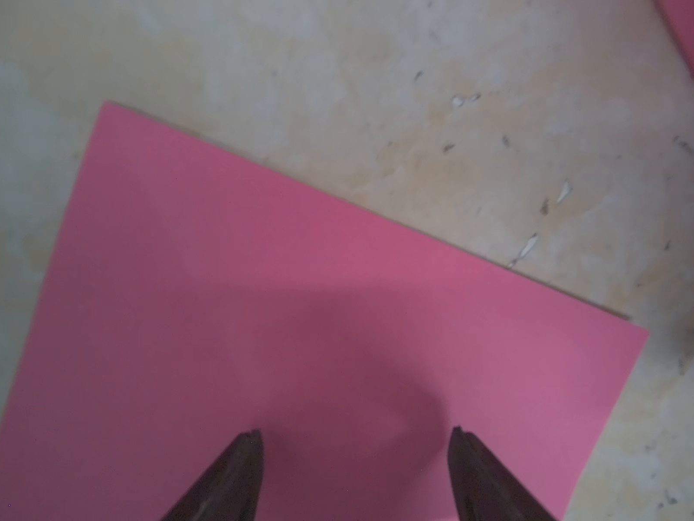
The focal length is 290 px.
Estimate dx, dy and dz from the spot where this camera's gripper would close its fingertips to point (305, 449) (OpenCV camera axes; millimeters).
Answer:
(-13, 3, -2)

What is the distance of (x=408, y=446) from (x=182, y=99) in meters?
0.122

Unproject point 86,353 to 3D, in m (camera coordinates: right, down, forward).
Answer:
(-0.076, 0.026, 0.084)

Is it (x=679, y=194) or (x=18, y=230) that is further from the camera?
(x=679, y=194)

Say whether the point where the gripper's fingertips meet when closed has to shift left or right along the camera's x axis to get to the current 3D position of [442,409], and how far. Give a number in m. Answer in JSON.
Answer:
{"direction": "right", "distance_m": 0.033}

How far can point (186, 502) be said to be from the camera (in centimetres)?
6.1

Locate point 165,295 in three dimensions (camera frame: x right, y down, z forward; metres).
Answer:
(-0.054, 0.010, 0.086)

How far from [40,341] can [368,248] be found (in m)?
0.099

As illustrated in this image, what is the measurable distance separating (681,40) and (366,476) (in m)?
0.172

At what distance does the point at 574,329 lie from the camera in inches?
3.96

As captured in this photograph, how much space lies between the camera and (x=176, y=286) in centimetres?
8.6

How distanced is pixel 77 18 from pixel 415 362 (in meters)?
0.136

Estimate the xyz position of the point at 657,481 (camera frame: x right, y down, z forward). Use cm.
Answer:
(11.7, 7.7, 10.7)

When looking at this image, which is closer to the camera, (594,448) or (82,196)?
(82,196)

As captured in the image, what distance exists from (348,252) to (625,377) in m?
0.108

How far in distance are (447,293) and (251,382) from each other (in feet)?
0.222

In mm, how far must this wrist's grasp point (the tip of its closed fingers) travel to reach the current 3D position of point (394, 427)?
16

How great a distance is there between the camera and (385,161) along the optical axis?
0.304ft

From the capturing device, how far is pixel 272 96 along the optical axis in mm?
88

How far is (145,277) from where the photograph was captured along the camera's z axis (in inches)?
3.37

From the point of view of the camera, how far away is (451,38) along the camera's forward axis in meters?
0.094

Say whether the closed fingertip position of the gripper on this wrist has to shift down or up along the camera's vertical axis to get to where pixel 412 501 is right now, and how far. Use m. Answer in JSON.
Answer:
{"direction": "down", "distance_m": 0.022}

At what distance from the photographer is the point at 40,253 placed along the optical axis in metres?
0.082

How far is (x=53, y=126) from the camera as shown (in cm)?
8.2
